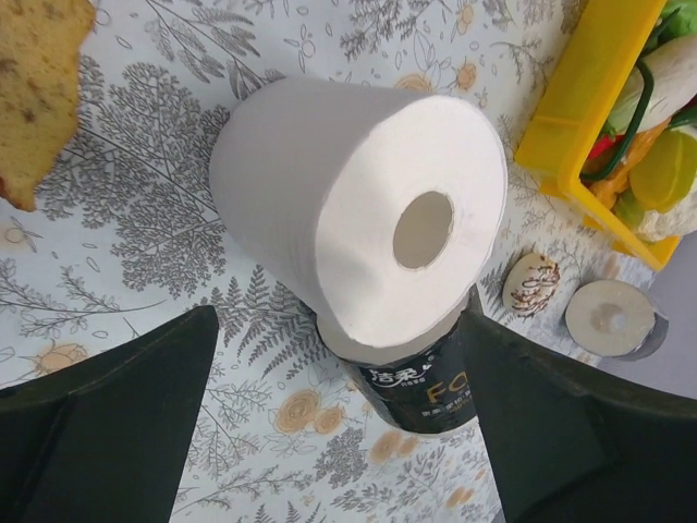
<question>the fingertips are the origin. camera axes are x right, y down, z forward. where is the bread slice, in cm?</question>
<answer>[-9.9, -9.6, -0.7]</answer>
<question>What is the vector from the point where the gripper's fingertips close together to the plain white paper towel roll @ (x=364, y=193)? Camera axes: x right, y down, z forward. Unit: cm.</question>
<answer>[1.0, -4.3, 0.1]</answer>
